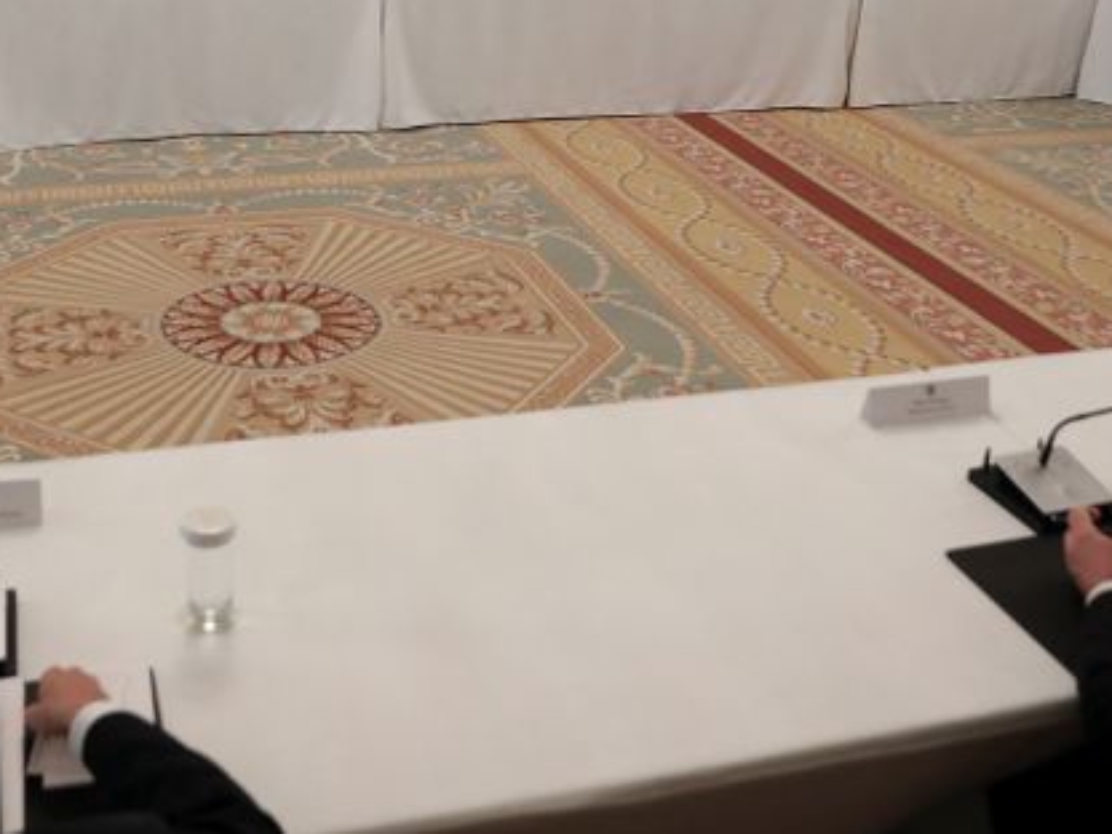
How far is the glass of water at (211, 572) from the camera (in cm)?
172.1
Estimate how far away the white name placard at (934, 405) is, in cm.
233.0
